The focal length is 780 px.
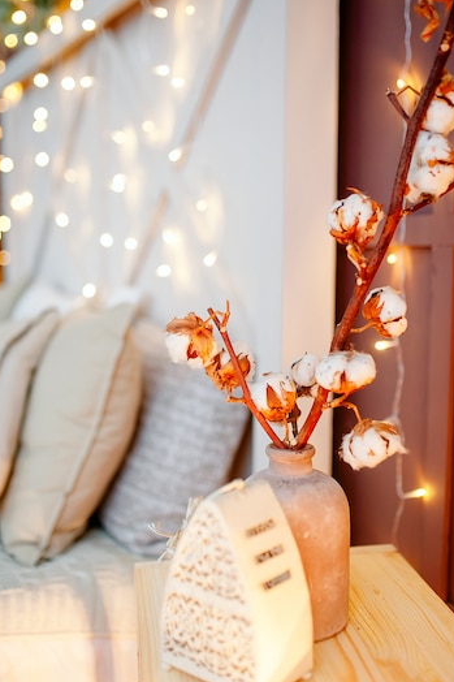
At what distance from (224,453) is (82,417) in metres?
0.29

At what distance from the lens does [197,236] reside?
1.93 m

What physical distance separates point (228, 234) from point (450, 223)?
65 cm

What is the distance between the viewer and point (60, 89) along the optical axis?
2796 millimetres

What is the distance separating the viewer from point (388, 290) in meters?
0.89

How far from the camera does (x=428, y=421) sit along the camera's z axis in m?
1.33

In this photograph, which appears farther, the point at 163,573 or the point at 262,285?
the point at 262,285

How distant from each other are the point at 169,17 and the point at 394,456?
1.28m

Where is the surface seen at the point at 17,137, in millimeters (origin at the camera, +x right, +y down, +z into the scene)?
(-899, -875, 3352)

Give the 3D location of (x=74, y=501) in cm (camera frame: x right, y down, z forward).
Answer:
(-30, 32, 154)

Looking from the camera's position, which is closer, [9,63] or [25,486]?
[25,486]

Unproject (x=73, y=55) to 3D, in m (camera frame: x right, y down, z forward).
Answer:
(-0.52, -0.97, 2.64)

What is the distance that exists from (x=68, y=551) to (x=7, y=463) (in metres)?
0.22

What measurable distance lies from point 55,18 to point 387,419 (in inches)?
76.7

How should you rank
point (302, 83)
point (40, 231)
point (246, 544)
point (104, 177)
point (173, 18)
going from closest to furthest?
point (246, 544)
point (302, 83)
point (173, 18)
point (104, 177)
point (40, 231)

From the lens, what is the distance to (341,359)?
869mm

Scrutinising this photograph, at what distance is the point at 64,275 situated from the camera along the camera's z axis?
2.91 metres

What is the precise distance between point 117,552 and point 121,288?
0.94 m

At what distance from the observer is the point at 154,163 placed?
83.6 inches

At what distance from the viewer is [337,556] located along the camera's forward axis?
0.92 m

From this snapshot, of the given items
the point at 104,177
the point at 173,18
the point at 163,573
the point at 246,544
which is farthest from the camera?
the point at 104,177

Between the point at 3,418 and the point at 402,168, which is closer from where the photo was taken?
the point at 402,168

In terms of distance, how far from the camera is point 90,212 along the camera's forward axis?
8.66ft
